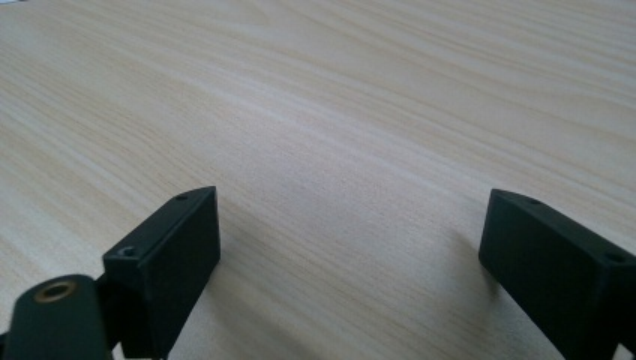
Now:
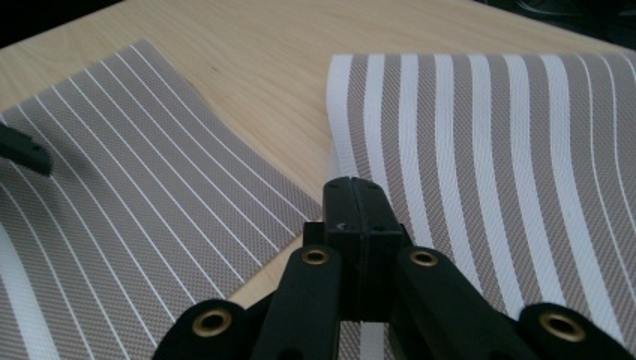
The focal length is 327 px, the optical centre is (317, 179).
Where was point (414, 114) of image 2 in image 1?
out of view
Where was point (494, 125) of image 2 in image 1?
out of view
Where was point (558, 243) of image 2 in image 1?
out of view
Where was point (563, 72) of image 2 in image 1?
out of view
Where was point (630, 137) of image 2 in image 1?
out of view
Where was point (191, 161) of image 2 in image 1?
out of view
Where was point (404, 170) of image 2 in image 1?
out of view
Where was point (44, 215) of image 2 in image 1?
out of view
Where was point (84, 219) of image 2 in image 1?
out of view
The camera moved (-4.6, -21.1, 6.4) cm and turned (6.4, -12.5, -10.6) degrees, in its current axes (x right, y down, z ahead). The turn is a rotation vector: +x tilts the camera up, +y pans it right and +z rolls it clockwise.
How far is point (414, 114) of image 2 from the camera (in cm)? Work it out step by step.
In image 1: out of view, so can't triangulate
Depth ≈ 23.0 cm
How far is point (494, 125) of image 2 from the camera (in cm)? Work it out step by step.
In image 1: out of view, so can't triangulate
Depth ≈ 22.1 cm
